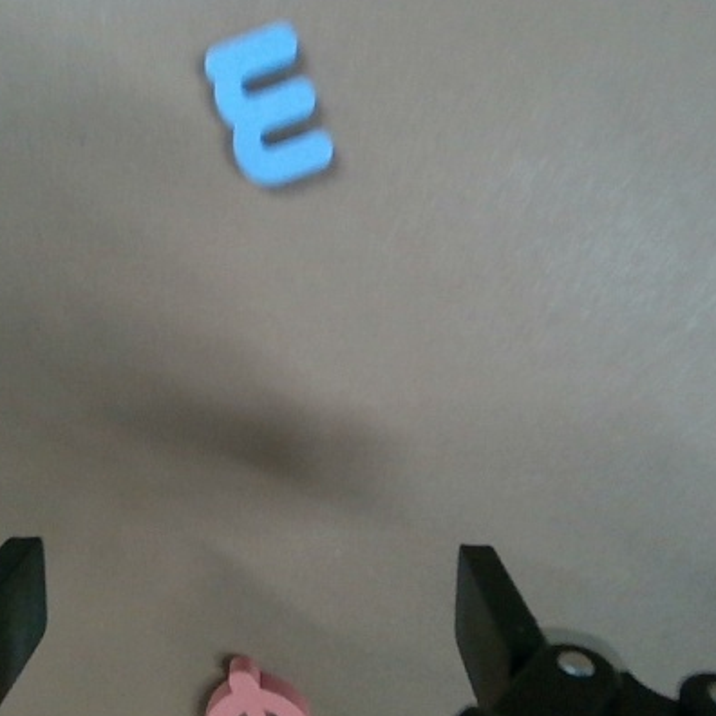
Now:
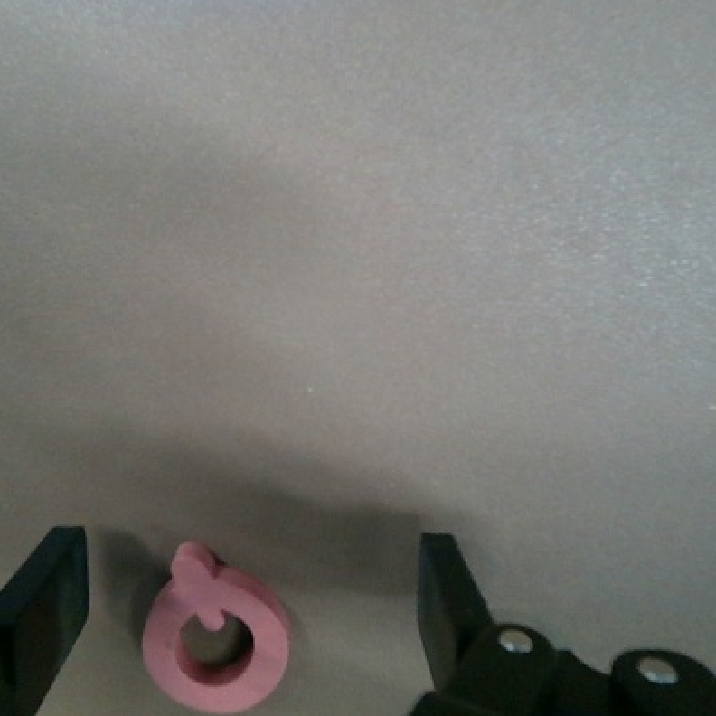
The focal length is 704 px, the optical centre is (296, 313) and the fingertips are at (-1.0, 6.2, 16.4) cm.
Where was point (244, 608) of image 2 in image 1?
[280, 708]
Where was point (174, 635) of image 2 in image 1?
out of view
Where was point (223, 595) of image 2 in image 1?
[264, 697]
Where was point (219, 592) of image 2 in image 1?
[261, 694]
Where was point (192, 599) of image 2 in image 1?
[240, 700]
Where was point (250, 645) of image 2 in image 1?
out of view
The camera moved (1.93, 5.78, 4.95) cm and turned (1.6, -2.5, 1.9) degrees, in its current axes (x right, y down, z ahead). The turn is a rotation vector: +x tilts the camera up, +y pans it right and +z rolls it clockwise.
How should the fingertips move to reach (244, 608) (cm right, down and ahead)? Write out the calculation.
Same point in image 1: (280, 708)
Lens distortion: small
With the camera's turn undone = (280, 708) rotated by (-1.6, 2.5, -1.9) degrees = (324, 734)
Parallax in y = 734 - 608 = 126 px
Pixels from centre = 734 - 313 = 421 px
Depth = (focal length · move down - pixels from centre · move ahead) / parallax = (704 · 5.78 - 421 · 4.95) / 126 = (4069.12 - 2083.95) / 126 = 1985.17 / 126 = 15.8 cm
Right of the camera = (x - centre x) · depth / focal length = (244 - 296) · 15.8 / 704 = -1.2 cm
Down from the camera = (y - centre y) · depth / focal length = (608 - 313) · 15.8 / 704 = 6.6 cm
Offset = (right, down, depth) - fingertips = (-1.2, 6.6, 15.8) - (-1.0, 6.2, 16.4) = (-0.2, 0.4, -0.6) cm
If I closed now, would that point be between the fingertips? yes
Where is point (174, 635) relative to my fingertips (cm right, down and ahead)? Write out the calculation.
Same point in image 1: out of view, so can't triangulate
Depth ≈ 15.2 cm
Right of the camera = (x - centre x) · depth / focal length = (174 - 296) · 15.2 / 704 = -2.6 cm
Down from the camera = (y - centre y) · depth / focal length = (635 - 313) · 15.2 / 704 = 7.0 cm
Offset = (right, down, depth) - fingertips = (-2.6, 7.0, 15.2) - (-1.0, 6.2, 16.4) = (-1.6, 0.8, -1.2) cm
If I closed now, would that point be between the fingertips? yes
